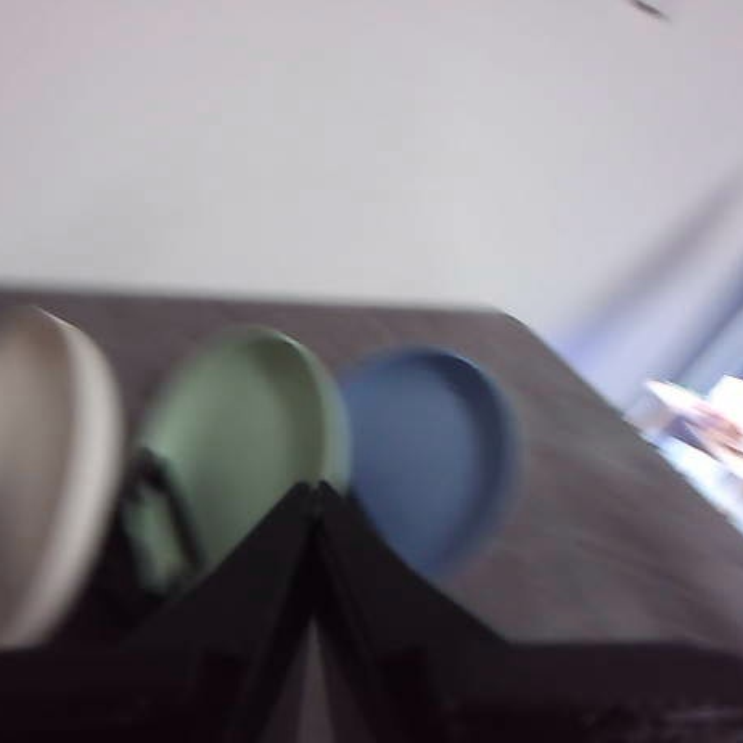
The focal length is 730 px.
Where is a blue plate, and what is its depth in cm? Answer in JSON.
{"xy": [430, 420], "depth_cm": 60.4}
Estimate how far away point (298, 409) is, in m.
0.471
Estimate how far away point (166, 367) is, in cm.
73.7
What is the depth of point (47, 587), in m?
0.337
